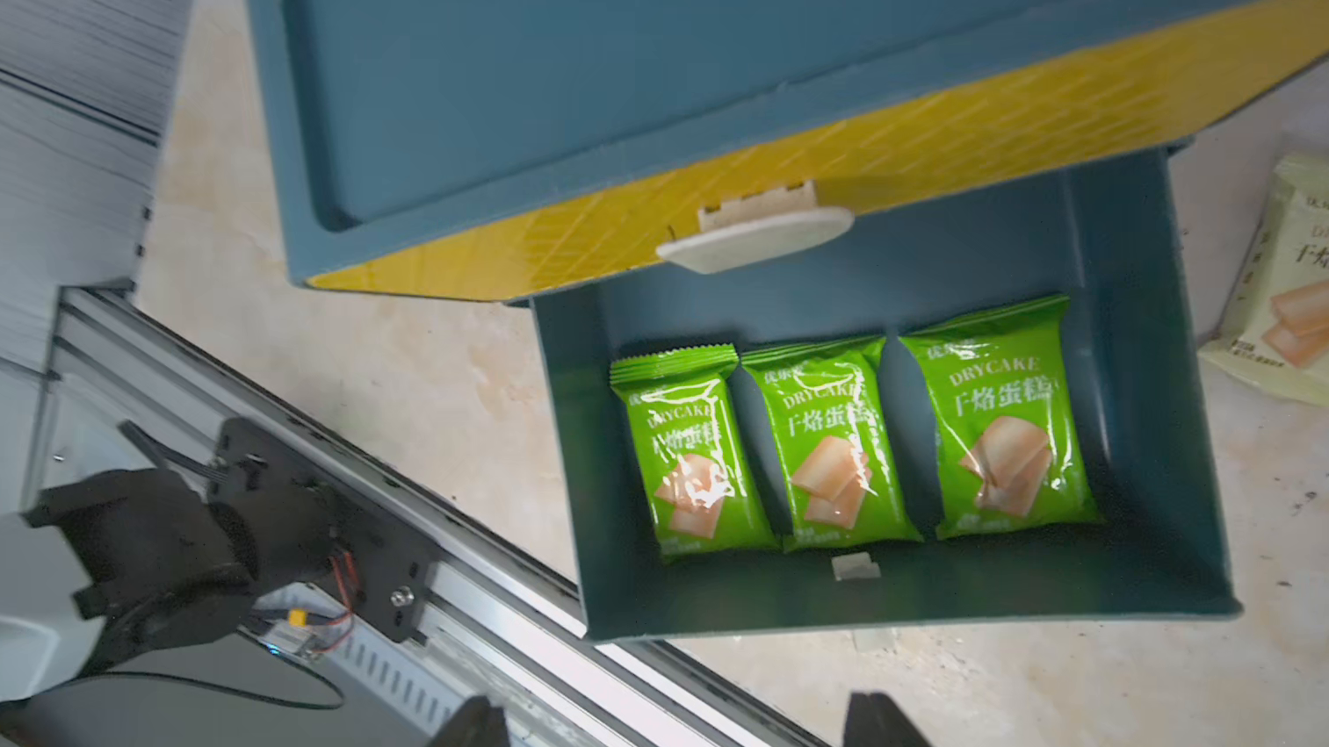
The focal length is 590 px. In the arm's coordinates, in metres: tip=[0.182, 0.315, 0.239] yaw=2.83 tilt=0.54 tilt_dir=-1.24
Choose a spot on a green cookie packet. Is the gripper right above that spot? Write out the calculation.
Green cookie packet: at (1010, 459)
Where the gripper would land: (821, 488)
Offset right in the picture ≈ 0.066 m
Offset up in the picture ≈ 0.015 m
Picture right, in the arm's axes = (cos(yaw), sin(yaw)) = (cos(2.83), sin(2.83)) = (-0.952, 0.307)
Picture up, in the arm's axes = (-sin(yaw), cos(yaw)) = (-0.307, -0.952)
Move = offset right × picture right + offset up × picture up = 0.066 × (-0.952, 0.307) + 0.015 × (-0.307, -0.952) = (-0.067, 0.006) m
Goal = tip + move = (0.182, 0.315) + (-0.067, 0.006) = (0.115, 0.321) m
Distance to move = √((-0.067)² + 0.006²) = 0.067 m
Lined up (within 0.02 m)? 0.067 ≥ 0.02, so no
